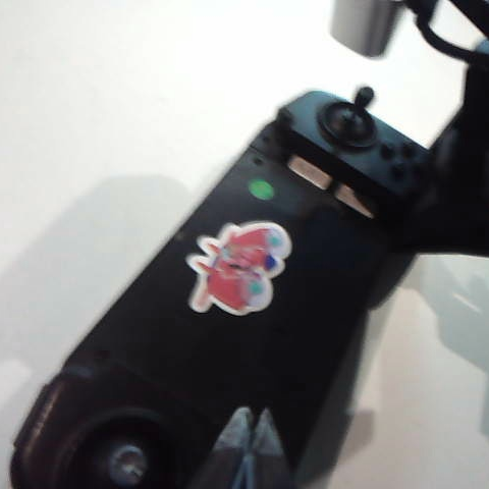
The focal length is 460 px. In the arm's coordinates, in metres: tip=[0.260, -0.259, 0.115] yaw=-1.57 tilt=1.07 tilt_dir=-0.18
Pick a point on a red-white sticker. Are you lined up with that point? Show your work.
Red-white sticker: at (239, 267)
Spot straight below the gripper: (192, 471)
Offset right in the image ~ 0.004 m
Offset up in the image ~ 0.067 m
Image right, in the arm's axes = (cos(yaw), sin(yaw)) = (cos(-1.57), sin(-1.57)) = (0.001, -1.000)
Image up, in the arm's axes = (-sin(yaw), cos(yaw)) = (1.000, 0.001)
Move = offset right * image right + offset up * image up = 0.004 * (0.001, -1.000) + 0.067 * (1.000, 0.001) = (0.067, -0.004) m
Target = tip + move = (0.260, -0.259) + (0.067, -0.004) = (0.327, -0.263) m
Distance to move = sqrt(0.067**2 + (-0.004)**2) = 0.067 m
Lined up (within 0.02 m)? 0.067 >= 0.02, so no
